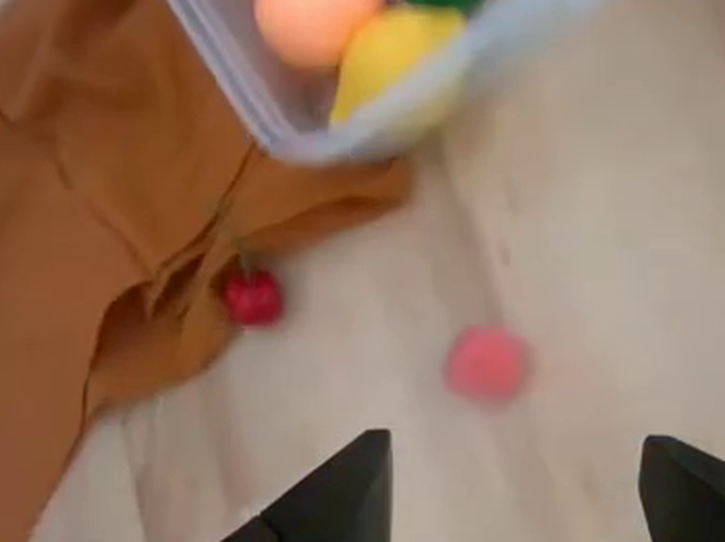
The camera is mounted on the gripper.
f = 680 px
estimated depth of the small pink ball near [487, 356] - 24.4 centimetres
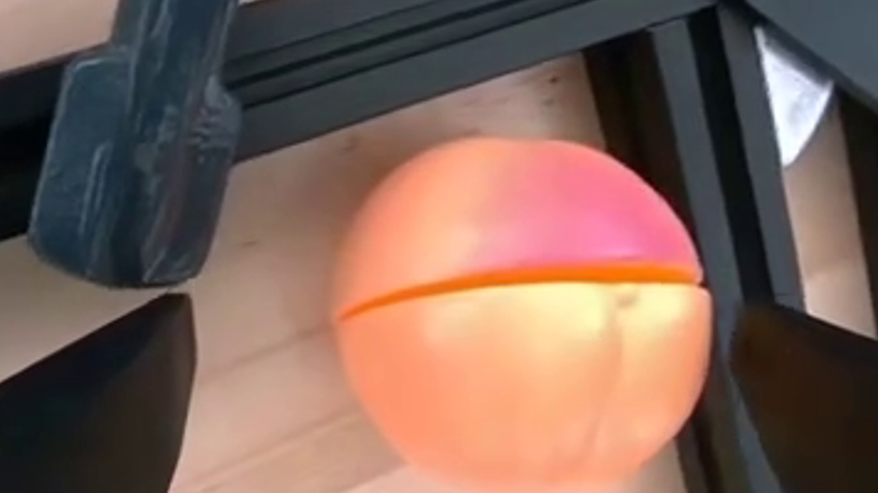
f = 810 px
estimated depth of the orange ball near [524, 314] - 9.7 centimetres
